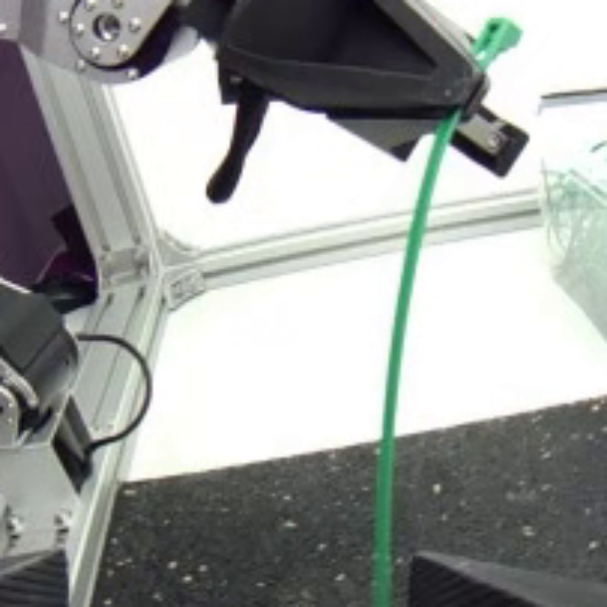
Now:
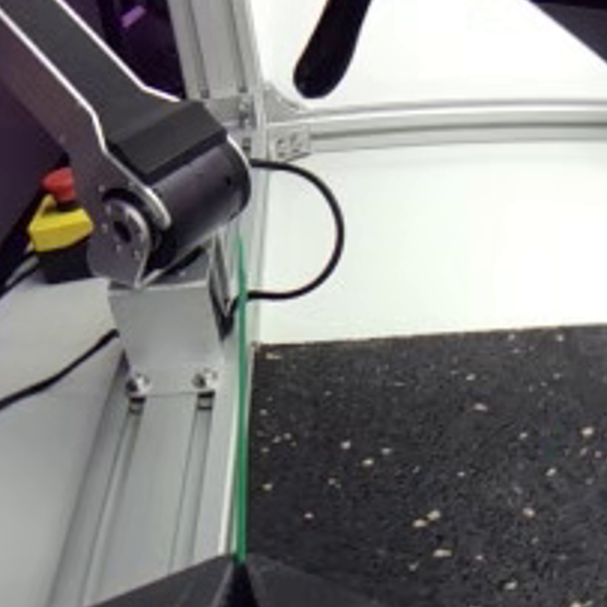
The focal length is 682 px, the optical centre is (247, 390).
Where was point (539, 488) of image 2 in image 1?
[326, 593]
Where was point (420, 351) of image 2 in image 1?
[249, 477]
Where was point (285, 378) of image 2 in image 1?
[136, 510]
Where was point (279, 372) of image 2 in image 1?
[132, 505]
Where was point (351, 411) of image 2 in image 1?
[182, 535]
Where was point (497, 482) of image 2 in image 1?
[290, 590]
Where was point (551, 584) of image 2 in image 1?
out of view
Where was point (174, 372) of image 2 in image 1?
[43, 513]
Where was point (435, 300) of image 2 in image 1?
[280, 426]
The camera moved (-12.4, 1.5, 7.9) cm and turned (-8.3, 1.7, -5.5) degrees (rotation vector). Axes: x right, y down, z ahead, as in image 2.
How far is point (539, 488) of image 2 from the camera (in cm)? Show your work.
Match in image 1: (326, 593)
Lens distortion: too large to triangulate
Depth ≈ 32.4 cm
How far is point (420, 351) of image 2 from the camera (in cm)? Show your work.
Match in image 1: (249, 477)
Lens distortion: small
With the camera's turn undone = (249, 477) rotated by (8.3, -1.7, 5.5) degrees = (225, 377)
Shift in x = 225 - 420 = -195 px
Pixels from centre = 225 - 247 = -22 px
Depth = (focal length · move right - pixels from centre · move ahead) / shift = (682 · (-12.4) - (-22) · 7.9) / (-195) = (-8456.8 - (-173.8)) / (-195) = -8283 / (-195) = 42.5 cm
